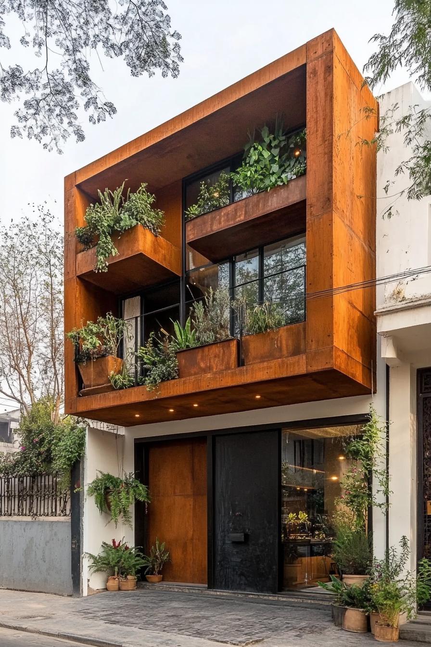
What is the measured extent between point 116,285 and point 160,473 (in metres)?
4.41

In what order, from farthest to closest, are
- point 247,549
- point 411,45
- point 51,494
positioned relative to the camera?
point 51,494 > point 247,549 > point 411,45

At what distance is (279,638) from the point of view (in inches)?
386

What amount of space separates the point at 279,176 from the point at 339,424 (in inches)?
181

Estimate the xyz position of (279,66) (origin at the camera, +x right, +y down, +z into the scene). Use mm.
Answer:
(1117, -4504, 12016)

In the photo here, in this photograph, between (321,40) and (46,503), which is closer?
(321,40)

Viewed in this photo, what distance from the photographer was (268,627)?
10.5m

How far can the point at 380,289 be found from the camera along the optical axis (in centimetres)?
1193

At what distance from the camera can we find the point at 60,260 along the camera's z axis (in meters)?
22.7

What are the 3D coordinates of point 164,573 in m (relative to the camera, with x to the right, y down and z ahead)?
(-1.13, 5.52, 15.16)

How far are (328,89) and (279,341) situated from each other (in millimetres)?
4215

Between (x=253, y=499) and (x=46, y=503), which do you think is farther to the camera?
(x=46, y=503)

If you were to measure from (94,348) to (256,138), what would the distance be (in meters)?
5.42

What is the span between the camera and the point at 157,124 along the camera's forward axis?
555 inches

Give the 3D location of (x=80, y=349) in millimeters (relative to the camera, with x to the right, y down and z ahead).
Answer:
(-2888, 551, 14680)

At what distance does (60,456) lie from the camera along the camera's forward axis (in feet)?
51.0

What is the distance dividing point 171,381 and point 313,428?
2797mm

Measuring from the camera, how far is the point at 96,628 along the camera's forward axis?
10.9 meters

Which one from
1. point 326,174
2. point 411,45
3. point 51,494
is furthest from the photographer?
point 51,494

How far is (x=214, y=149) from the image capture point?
14.1 m

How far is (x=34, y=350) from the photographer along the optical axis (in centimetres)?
2386

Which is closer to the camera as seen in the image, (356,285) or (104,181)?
(356,285)

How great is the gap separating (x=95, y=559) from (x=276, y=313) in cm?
690
